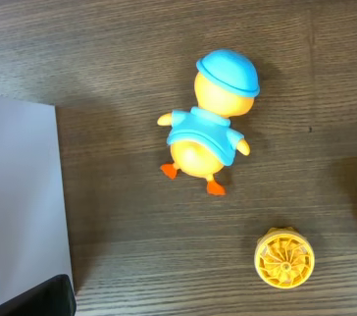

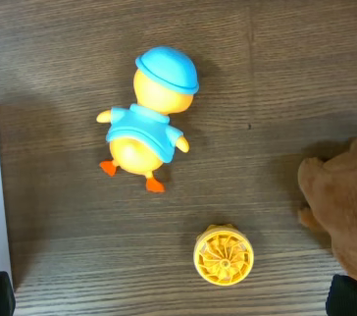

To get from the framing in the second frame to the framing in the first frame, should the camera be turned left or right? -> left
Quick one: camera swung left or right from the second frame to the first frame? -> left
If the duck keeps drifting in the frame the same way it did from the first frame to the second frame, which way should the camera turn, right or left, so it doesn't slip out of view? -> left
